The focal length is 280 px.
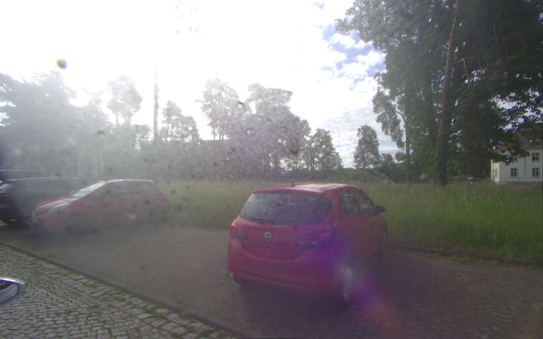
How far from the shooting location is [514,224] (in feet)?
19.3

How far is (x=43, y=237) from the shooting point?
7.50 meters

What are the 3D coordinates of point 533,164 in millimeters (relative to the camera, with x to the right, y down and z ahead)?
(66975, -2587, 70970)

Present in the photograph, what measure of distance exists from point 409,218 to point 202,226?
6.00m

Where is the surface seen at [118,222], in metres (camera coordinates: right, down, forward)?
(-4.78, 1.44, 8.64)

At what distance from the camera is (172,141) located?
75809 millimetres

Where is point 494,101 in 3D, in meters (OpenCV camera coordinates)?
(14.13, -4.46, 17.62)

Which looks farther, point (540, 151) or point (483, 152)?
point (540, 151)

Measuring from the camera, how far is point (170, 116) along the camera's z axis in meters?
74.3

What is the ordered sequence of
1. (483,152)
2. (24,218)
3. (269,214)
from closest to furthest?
(269,214)
(24,218)
(483,152)

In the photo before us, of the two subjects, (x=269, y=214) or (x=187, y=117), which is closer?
(x=269, y=214)

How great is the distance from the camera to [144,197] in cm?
935

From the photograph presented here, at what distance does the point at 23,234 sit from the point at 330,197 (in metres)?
9.04

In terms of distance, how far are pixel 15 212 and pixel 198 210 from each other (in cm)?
548

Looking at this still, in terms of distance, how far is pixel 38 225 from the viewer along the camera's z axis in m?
7.76

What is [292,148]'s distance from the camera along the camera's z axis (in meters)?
53.1

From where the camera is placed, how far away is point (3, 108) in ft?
103

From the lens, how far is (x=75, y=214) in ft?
25.6

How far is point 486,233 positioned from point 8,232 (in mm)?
12541

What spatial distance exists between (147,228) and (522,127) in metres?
29.0

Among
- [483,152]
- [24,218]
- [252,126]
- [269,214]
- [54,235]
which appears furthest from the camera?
[252,126]

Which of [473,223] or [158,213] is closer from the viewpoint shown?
[473,223]

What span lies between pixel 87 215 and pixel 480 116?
65.4 ft
